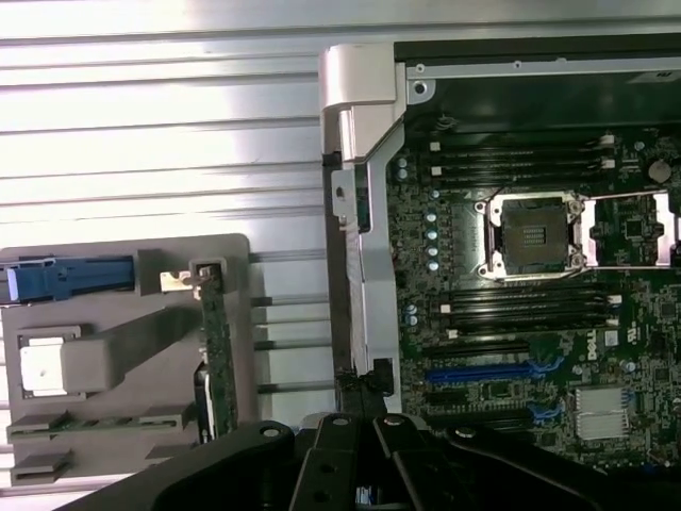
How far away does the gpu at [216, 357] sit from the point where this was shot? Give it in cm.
30.8 centimetres

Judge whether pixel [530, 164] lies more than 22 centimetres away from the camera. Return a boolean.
true

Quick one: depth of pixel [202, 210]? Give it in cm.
37.5 centimetres

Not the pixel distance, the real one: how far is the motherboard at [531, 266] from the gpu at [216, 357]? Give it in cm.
27.1 centimetres

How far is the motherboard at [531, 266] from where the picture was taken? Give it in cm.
36.2 centimetres

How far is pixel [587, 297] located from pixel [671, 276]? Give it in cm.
8.1 centimetres

